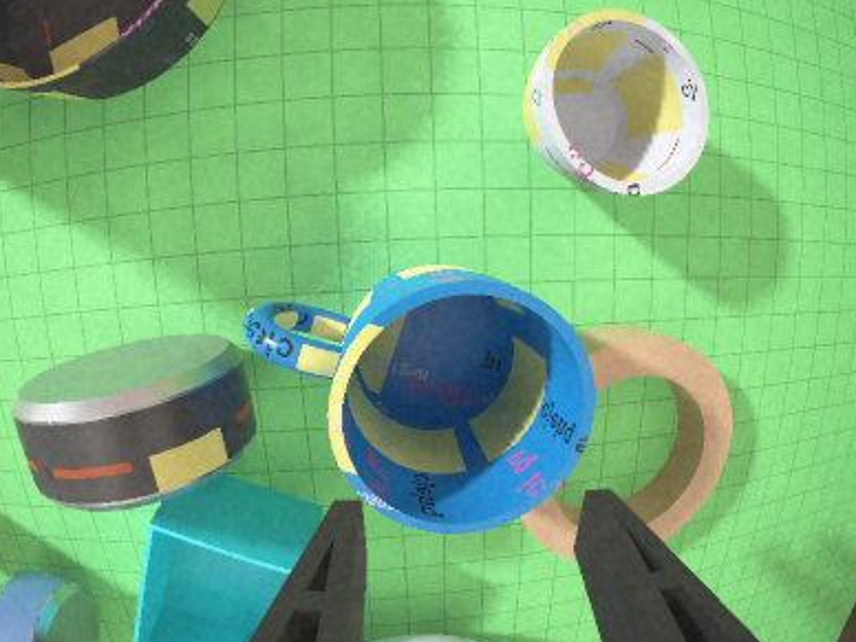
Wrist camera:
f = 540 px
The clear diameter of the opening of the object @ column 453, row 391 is 6.7cm.
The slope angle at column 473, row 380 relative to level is 0°.
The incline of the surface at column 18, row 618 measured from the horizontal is 70°.
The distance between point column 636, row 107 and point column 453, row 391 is 13.7cm.
